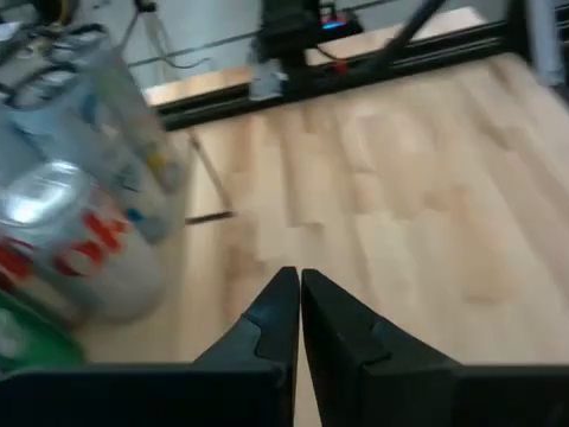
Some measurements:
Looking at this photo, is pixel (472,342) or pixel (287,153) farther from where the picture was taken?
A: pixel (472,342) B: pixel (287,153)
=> B
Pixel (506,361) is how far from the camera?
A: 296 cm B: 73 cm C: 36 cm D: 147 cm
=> C
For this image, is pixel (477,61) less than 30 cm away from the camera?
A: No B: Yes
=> A
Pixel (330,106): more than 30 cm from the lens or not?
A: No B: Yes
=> B
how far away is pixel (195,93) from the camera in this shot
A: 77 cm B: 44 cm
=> A
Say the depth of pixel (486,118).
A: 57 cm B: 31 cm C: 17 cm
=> A
